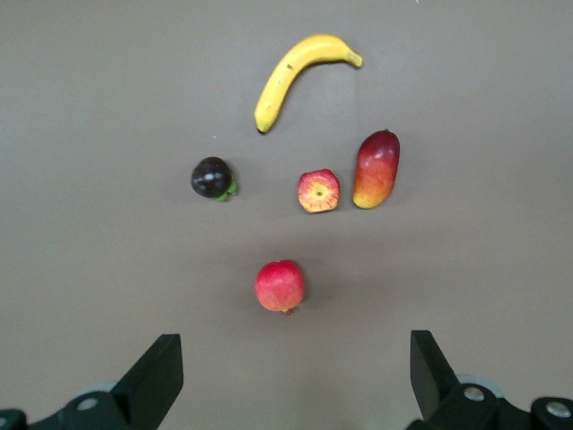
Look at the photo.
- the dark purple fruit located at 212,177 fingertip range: 440 millimetres
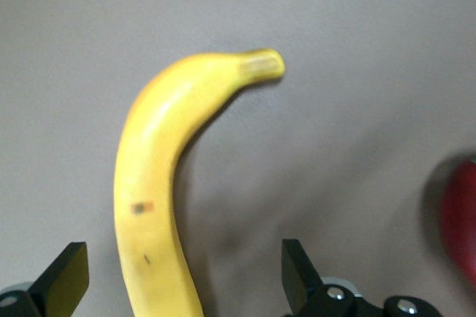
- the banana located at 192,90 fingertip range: 80 millimetres
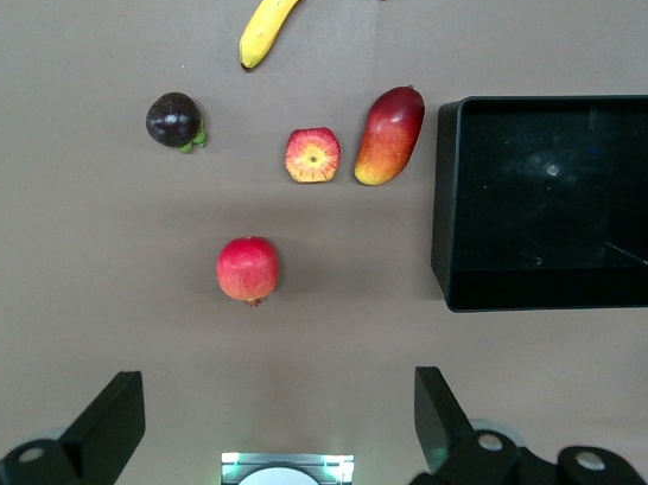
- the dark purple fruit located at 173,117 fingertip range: 403 millimetres
